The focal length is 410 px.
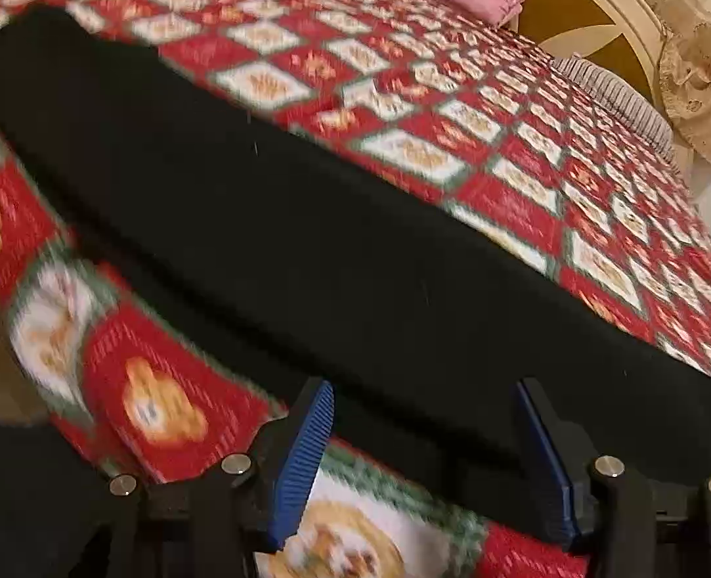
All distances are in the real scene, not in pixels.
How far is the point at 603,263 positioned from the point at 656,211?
49.8 centimetres

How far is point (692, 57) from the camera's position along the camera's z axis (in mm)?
992

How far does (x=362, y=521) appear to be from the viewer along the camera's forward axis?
0.396 ft

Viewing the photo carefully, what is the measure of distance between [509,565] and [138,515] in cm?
12.4

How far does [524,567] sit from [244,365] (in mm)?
130

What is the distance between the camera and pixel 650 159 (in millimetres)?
920

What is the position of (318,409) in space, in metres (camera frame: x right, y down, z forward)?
(-0.011, 0.032, 0.105)

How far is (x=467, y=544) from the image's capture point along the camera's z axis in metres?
0.120

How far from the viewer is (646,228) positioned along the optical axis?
0.499 metres

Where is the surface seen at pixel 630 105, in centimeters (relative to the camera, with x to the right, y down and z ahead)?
(99.3, -68.9, 112.9)

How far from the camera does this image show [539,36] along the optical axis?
1.389 m

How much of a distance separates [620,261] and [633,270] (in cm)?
1.8

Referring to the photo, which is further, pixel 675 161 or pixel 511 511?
pixel 675 161

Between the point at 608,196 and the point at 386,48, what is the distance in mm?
397

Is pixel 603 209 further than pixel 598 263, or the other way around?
pixel 603 209

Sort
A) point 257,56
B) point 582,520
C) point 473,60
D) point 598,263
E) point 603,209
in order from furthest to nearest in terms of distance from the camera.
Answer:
point 473,60 → point 603,209 → point 257,56 → point 598,263 → point 582,520

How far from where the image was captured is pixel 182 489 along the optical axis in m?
0.074

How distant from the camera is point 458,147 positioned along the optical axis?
1.211 feet

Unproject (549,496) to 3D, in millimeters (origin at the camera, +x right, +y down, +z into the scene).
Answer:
(39, 44, 70)

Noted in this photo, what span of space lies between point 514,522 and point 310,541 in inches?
2.98

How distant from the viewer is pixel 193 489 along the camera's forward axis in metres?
0.070

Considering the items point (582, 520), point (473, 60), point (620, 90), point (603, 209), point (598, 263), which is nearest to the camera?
point (582, 520)

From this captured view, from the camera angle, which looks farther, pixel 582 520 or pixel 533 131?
pixel 533 131
